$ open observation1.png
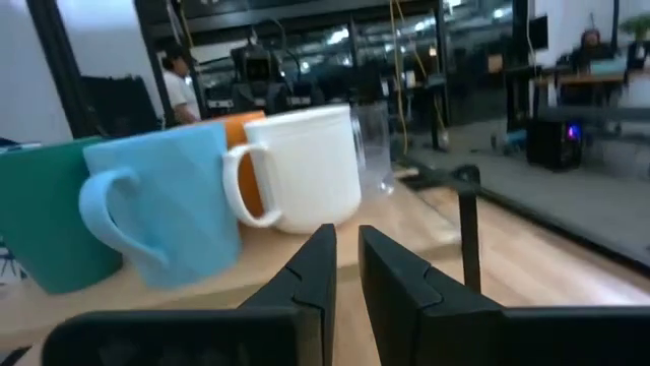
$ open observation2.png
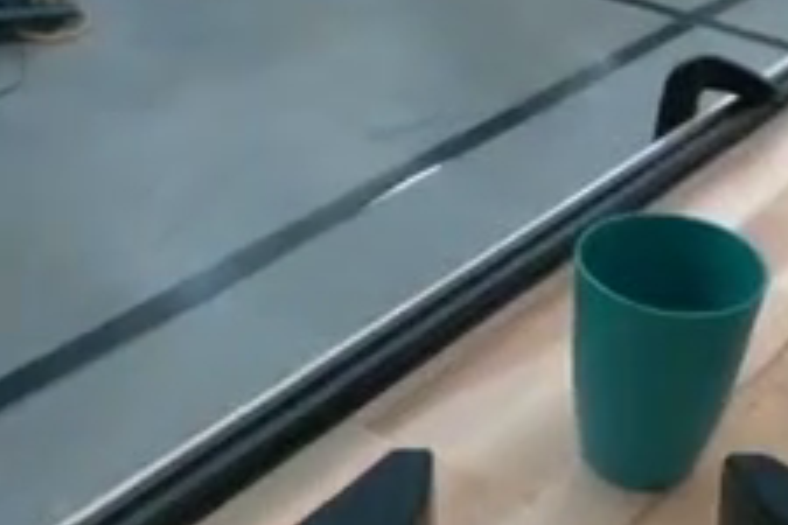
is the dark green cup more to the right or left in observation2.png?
right

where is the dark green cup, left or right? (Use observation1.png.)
left

